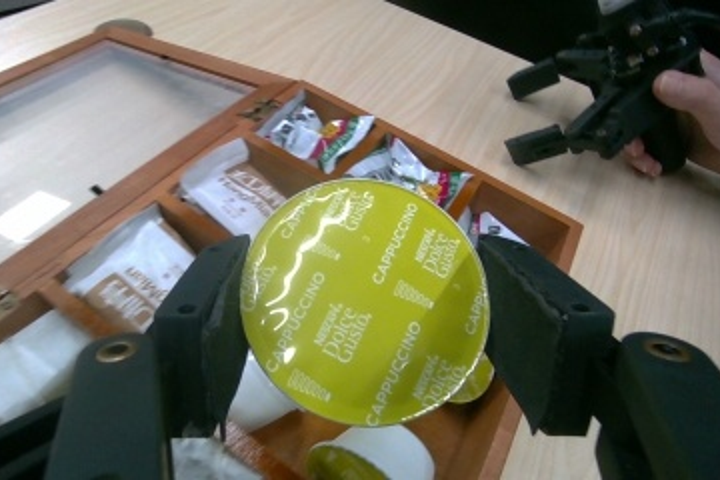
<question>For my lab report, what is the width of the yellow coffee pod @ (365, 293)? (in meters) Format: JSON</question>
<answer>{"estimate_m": 0.050}</answer>
